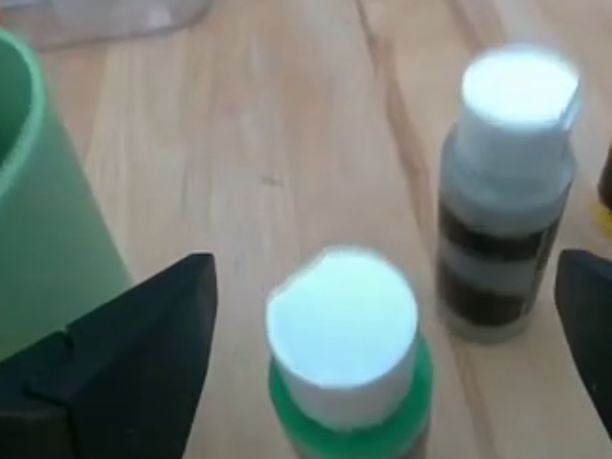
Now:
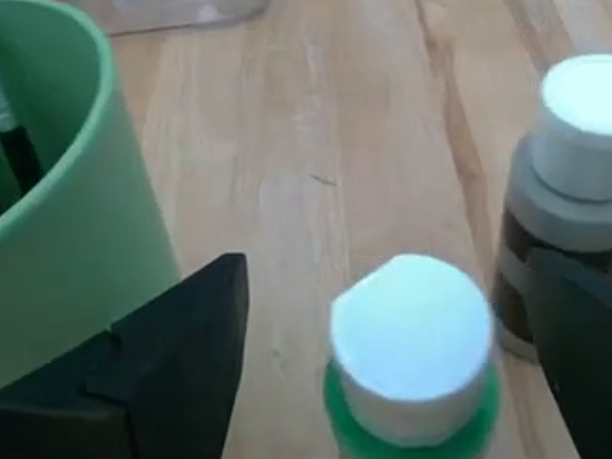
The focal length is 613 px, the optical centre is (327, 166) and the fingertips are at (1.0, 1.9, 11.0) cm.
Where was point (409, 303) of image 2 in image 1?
[338, 297]
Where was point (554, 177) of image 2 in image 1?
[478, 167]
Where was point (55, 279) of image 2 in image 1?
out of view
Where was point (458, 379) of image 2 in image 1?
[389, 362]
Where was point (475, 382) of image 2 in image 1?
[406, 364]
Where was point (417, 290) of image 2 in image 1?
[345, 284]
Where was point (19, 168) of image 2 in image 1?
out of view
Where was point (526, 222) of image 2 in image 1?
[457, 212]
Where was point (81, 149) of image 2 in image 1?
[17, 167]
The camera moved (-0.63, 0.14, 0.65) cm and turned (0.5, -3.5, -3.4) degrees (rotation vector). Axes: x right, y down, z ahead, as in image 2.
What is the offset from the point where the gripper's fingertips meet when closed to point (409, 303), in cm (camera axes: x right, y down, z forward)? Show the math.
Match in image 1: (338, 297)
Lens distortion: small
Without the rotation = (338, 297) rotated by (-0.5, 3.5, 3.4) degrees = (368, 304)
Shift in x = 368 - 409 = -41 px
Pixels from centre = 368 - 327 = 41 px
Depth = (focal length · move right - pixels from centre · move ahead) / shift = (613 · (-0.63) - 41 · 0.65) / (-41) = (-386.19 - 26.65) / (-41) = -412.84 / (-41) = 10.1 cm
Right of the camera = (x - centre x) · depth / focal length = (409 - 327) · 10.1 / 613 = 1.4 cm
Down from the camera = (y - centre y) · depth / focal length = (303 - 166) · 10.1 / 613 = 2.3 cm
From the fingertips = (right, down, depth) - fingertips = (1.4, 2.3, 10.1) - (1.0, 1.9, 11.0) = (0.4, 0.4, -0.9) cm
Between the fingers? yes
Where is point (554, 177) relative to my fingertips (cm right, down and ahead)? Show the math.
Match in image 1: (478, 167)
Lens distortion: small
Without the rotation = (478, 167) rotated by (-0.5, 3.5, 3.4) degrees = (518, 183)
Shift in x = 518 - 554 = -36 px
Pixels from centre = 518 - 327 = 191 px
Depth = (focal length · move right - pixels from centre · move ahead) / shift = (613 · (-0.63) - 191 · 0.65) / (-36) = (-386.19 - 124.15) / (-36) = -510.34 / (-36) = 14.2 cm
Right of the camera = (x - centre x) · depth / focal length = (554 - 327) · 14.2 / 613 = 5.3 cm
Down from the camera = (y - centre y) · depth / focal length = (177 - 166) · 14.2 / 613 = 0.3 cm
From the fingertips = (right, down, depth) - fingertips = (5.3, 0.3, 14.2) - (1.0, 1.9, 11.0) = (4.3, -1.6, 3.2) cm
Between the fingers? no
